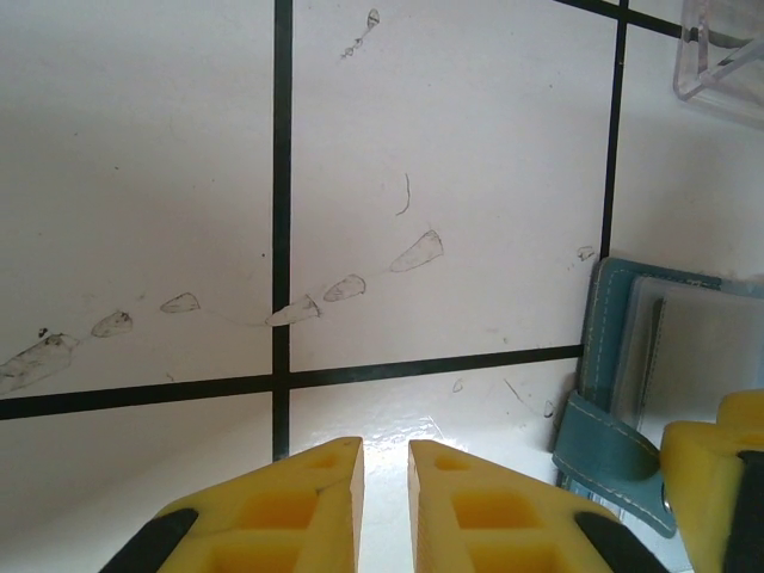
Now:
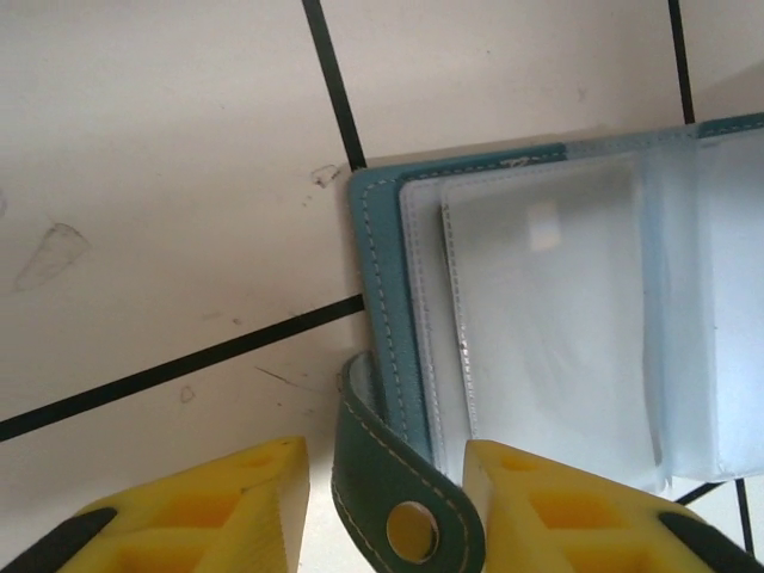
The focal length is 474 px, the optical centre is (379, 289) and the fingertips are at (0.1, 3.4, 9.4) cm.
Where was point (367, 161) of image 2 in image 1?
[609, 251]
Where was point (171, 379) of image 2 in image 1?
[454, 370]
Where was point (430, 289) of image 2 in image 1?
[628, 355]
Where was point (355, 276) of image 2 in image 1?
[581, 331]
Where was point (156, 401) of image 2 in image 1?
[439, 385]
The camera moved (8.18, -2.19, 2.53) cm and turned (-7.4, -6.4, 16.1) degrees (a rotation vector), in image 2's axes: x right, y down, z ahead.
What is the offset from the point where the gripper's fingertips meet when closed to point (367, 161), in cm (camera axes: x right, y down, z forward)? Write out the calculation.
In image 1: (609, 251)
Lens distortion: small
With the camera's turn undone = (609, 251) rotated by (7.4, 6.4, -16.1) degrees = (655, 108)
Shift in x = 655 - 367 = 288 px
Pixels from centre = 655 - 379 = 276 px
Depth = (focal length * move right - pixels from centre * move ahead) / shift = (474 * 8.18 - 276 * 2.53) / 288 = (3877.32 - 698.28) / 288 = 3179.04 / 288 = 11.0 cm
Right of the camera = (x - centre x) * depth / focal length = (367 - 379) * 11.0 / 474 = -0.3 cm
Down from the camera = (y - centre y) * depth / focal length = (161 - 289) * 11.0 / 474 = -3.0 cm
Offset = (right, down, depth) - fingertips = (-0.3, -3.0, 11.0) - (0.1, 3.4, 9.4) = (-0.4, -6.4, 1.6) cm
Between the fingers? no
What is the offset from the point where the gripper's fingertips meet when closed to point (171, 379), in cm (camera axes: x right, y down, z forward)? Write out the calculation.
In image 1: (454, 370)
Lens distortion: small
With the camera's turn undone = (454, 370) rotated by (7.4, 6.4, -16.1) degrees = (519, 278)
Shift in x = 519 - 171 = 348 px
Pixels from centre = 519 - 379 = 140 px
Depth = (focal length * move right - pixels from centre * move ahead) / shift = (474 * 8.18 - 140 * 2.53) / 348 = (3877.32 - 354.2) / 348 = 3523.12 / 348 = 10.1 cm
Right of the camera = (x - centre x) * depth / focal length = (171 - 379) * 10.1 / 474 = -4.4 cm
Down from the camera = (y - centre y) * depth / focal length = (379 - 289) * 10.1 / 474 = 1.9 cm
Offset = (right, down, depth) - fingertips = (-4.4, 1.9, 10.1) - (0.1, 3.4, 9.4) = (-4.5, -1.5, 0.7) cm
Between the fingers? maybe
